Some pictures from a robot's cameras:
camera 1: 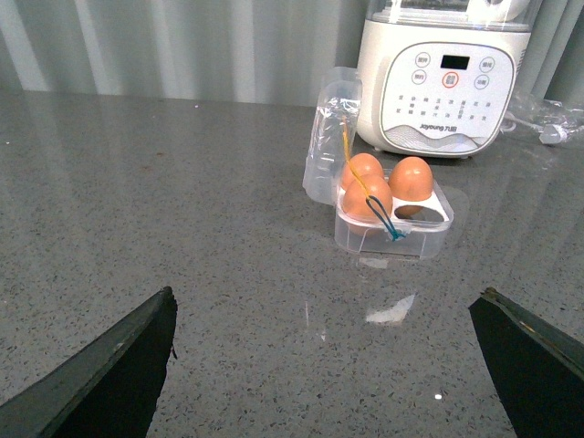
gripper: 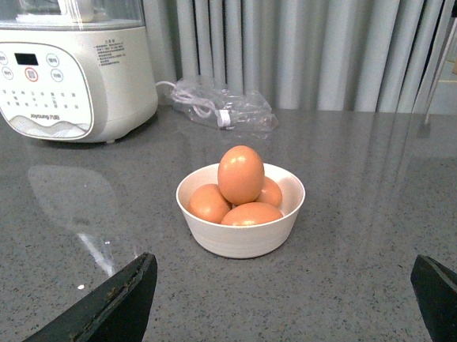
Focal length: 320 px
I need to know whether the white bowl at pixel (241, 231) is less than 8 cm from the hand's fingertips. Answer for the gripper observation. No.
